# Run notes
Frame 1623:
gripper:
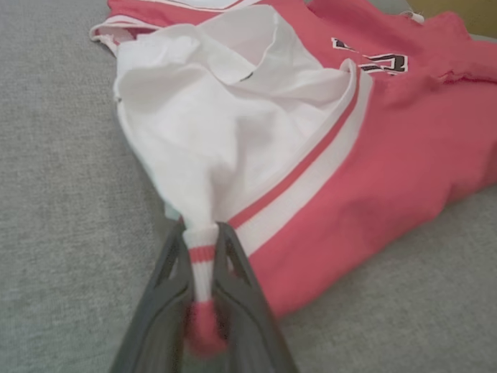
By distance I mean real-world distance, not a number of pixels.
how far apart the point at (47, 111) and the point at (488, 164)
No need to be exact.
A straight line from the point at (47, 111) to the point at (488, 164) would be 8 inches long.
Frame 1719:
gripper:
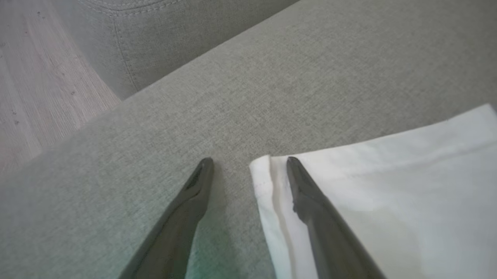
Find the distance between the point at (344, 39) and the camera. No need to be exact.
The point at (344, 39) appears at a camera distance of 5 inches.
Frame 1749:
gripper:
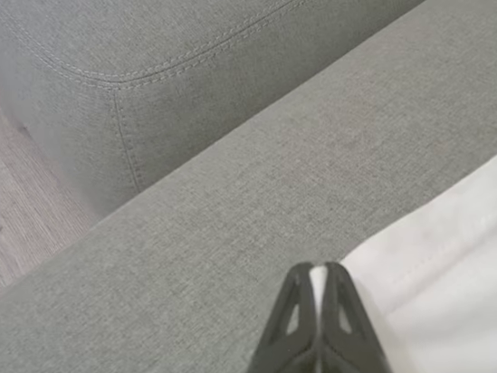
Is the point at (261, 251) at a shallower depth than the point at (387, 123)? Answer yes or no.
Yes.
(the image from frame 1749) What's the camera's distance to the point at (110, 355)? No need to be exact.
The range from the camera to the point at (110, 355) is 7 inches.
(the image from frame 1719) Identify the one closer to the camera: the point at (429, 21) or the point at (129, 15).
Of the point at (429, 21) and the point at (129, 15), nearest the camera position is the point at (429, 21).
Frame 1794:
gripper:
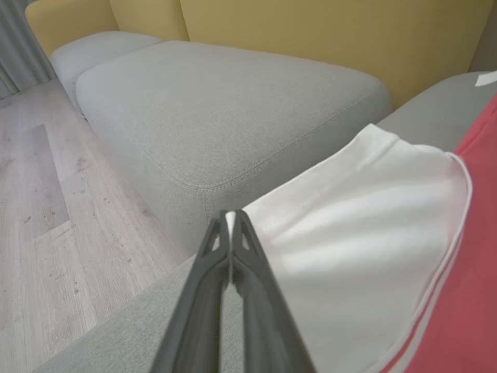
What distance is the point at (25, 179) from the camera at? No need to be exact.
Looking through the camera, the point at (25, 179) is about 44 inches away.
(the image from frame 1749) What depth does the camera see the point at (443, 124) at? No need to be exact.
The z-distance from the camera to the point at (443, 124) is 9 inches.
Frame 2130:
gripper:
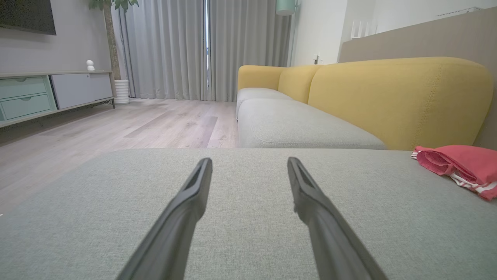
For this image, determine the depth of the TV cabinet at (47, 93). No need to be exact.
The photo places the TV cabinet at (47, 93) at a depth of 63 inches.
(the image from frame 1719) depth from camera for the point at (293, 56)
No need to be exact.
The point at (293, 56) has a depth from the camera of 5 inches.
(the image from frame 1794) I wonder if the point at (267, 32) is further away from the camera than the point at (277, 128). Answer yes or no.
Yes.
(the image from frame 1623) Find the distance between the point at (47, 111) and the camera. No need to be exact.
Looking through the camera, the point at (47, 111) is about 5 inches away.
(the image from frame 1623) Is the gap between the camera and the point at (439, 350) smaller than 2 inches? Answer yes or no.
No.
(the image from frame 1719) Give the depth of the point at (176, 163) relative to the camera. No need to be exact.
The estimated depth of the point at (176, 163) from the camera is 4 inches.
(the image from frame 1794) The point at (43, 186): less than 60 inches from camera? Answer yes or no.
Yes.
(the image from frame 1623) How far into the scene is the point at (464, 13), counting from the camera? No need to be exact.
The point at (464, 13) sits 26 inches from the camera.
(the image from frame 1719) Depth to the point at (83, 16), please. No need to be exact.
The point at (83, 16) appears at a camera distance of 7 inches.
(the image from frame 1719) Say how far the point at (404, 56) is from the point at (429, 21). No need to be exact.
The straight-line distance between the point at (404, 56) and the point at (429, 21) is 2 inches.
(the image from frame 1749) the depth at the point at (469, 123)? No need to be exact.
Relative to the camera, the point at (469, 123) sits at a depth of 8 inches.
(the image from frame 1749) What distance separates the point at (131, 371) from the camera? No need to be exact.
Along the camera's viewing axis, the point at (131, 371) is 7 inches out.
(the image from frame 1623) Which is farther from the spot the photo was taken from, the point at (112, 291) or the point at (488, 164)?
When the point at (112, 291) and the point at (488, 164) are compared by camera distance, the farther is the point at (488, 164).
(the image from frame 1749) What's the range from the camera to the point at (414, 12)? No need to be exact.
The photo places the point at (414, 12) at a depth of 12 inches.
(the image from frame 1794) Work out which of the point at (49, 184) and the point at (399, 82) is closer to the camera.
In the comparison between the point at (49, 184) and the point at (399, 82), the closer to the camera is the point at (399, 82).
